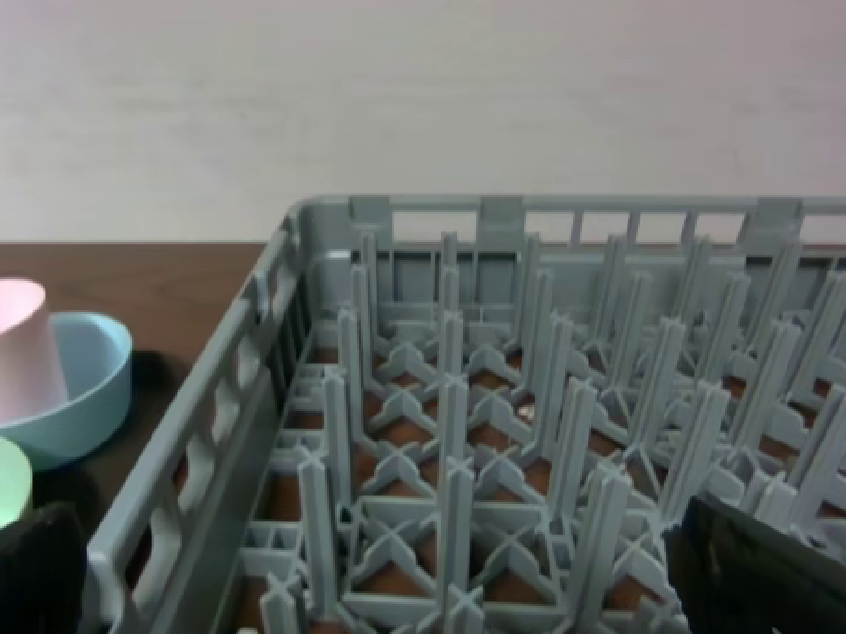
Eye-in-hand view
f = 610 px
- Hey, is the small light-blue bowl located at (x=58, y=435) within 0.2 m of your fingertips right now?
- Nope.
